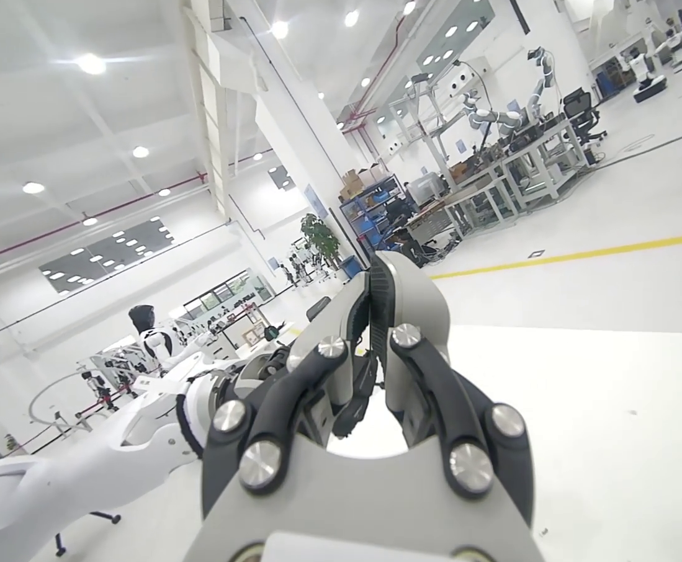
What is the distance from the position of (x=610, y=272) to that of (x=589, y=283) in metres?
0.14

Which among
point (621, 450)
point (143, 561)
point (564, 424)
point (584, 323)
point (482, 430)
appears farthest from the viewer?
point (143, 561)

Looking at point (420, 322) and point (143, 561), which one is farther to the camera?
point (143, 561)

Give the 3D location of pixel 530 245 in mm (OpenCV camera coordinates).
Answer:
(1927, -358, 2596)

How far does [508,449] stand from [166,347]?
3032 mm

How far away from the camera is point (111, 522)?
2.75 m

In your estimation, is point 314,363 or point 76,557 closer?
point 314,363

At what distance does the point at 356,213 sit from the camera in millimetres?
5065

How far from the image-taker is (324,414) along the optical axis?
0.08m

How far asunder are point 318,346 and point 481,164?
4.81 metres

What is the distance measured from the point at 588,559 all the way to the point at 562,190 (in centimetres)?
430.0

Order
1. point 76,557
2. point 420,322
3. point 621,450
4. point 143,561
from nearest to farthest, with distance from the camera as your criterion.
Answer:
point 420,322 → point 621,450 → point 143,561 → point 76,557

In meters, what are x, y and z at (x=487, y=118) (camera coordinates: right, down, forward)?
(1.768, -1.955, 3.068)

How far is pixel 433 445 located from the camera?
0.06 m

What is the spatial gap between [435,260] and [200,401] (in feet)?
13.53

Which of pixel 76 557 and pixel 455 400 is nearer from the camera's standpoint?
pixel 455 400

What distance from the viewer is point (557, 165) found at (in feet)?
11.35

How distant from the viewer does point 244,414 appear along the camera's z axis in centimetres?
7.5

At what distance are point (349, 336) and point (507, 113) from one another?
4096mm

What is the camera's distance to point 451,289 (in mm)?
2848

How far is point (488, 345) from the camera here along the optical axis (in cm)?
66.2

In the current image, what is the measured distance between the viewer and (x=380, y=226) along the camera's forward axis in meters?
5.05

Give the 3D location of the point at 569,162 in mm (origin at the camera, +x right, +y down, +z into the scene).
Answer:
(3130, -1615, 3398)
